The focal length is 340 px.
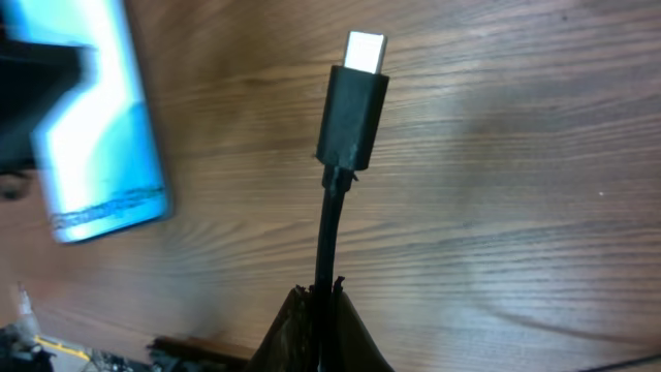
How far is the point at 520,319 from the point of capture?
0.983 feet

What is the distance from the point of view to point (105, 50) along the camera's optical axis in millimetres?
162

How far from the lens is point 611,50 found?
0.225 meters

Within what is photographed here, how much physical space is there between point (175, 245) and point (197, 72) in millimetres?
241

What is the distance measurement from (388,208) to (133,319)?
1.674ft

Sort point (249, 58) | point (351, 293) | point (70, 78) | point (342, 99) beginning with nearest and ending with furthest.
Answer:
1. point (342, 99)
2. point (70, 78)
3. point (249, 58)
4. point (351, 293)

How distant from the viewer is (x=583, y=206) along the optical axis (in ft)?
0.841

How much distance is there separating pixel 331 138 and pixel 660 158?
0.880 feet

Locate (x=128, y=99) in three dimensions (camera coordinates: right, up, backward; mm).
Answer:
(-97, 42, -163)

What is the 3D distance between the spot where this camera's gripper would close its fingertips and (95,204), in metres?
0.139

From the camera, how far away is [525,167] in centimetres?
26.6

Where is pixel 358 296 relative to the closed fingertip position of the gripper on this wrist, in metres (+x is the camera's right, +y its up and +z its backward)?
(0.034, -0.086, -0.269)

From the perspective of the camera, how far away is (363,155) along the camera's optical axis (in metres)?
0.091

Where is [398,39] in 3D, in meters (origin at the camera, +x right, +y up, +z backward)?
(0.059, 0.121, -0.278)

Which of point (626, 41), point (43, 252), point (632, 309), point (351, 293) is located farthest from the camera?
point (43, 252)

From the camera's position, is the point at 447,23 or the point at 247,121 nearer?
the point at 447,23

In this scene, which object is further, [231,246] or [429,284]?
[231,246]

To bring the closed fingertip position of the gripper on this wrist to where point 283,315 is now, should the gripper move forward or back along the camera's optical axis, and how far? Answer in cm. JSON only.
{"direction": "back", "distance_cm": 1.9}

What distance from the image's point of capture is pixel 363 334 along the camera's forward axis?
6.8 cm

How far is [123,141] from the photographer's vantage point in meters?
0.163

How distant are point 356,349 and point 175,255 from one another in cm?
47.5

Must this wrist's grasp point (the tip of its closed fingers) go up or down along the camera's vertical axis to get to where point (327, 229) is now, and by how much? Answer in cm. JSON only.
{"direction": "up", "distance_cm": 2.2}

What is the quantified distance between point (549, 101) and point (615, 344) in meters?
0.207

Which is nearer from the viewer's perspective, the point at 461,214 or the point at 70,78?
the point at 70,78

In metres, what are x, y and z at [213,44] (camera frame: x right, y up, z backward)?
(-0.121, 0.148, -0.354)

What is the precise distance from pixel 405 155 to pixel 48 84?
25.0 centimetres

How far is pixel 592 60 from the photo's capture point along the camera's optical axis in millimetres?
231
